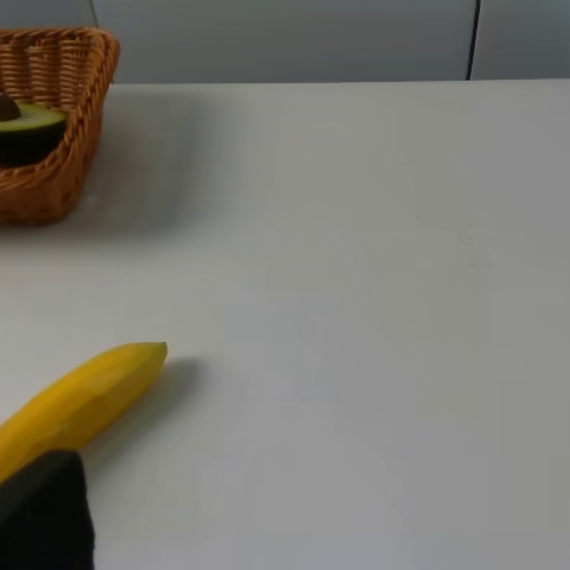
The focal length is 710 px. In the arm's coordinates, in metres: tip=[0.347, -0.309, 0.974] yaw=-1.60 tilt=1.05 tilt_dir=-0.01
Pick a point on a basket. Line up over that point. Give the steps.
Basket: pixel (31, 191)
Going straight down, the gripper lands: below the picture
Offset right in the picture ≈ -0.212 m
Offset up in the picture ≈ 0.292 m
Picture right, in the arm's axes = (cos(yaw), sin(yaw)) = (cos(-1.60), sin(-1.60)) = (-0.029, -1.000)
Picture up, in the arm's axes = (-sin(yaw), cos(yaw)) = (1.000, -0.029)
Move = offset right * picture right + offset up * picture up = -0.212 * (-0.029, -1.000) + 0.292 * (1.000, -0.029) = (0.298, 0.204) m
New position = tip + move = (0.347, -0.309) + (0.298, 0.204) = (0.645, -0.105) m
Distance to move = sqrt(0.298^2 + 0.204^2) = 0.361 m
Lined up to begin with (within 0.02 m)? 0.361 >= 0.02, so no
